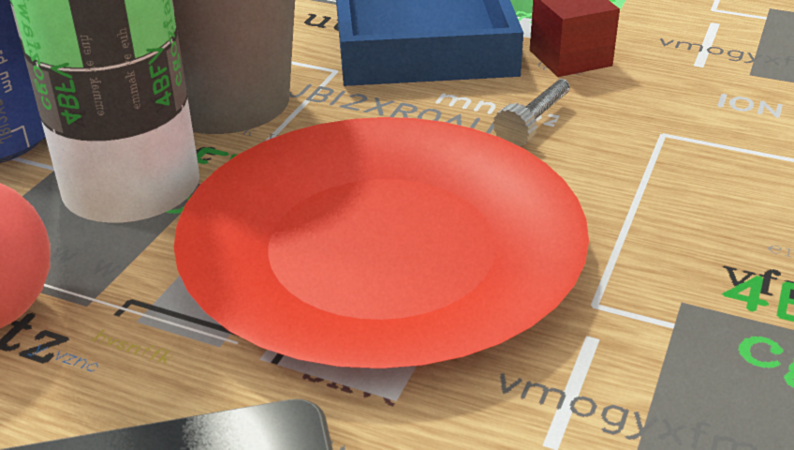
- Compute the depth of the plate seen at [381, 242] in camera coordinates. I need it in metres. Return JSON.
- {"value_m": 0.401}
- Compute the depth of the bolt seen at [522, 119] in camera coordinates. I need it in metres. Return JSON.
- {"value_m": 0.451}
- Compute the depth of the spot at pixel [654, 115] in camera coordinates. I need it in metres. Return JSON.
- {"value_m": 0.484}
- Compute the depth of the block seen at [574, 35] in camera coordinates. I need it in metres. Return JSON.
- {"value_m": 0.505}
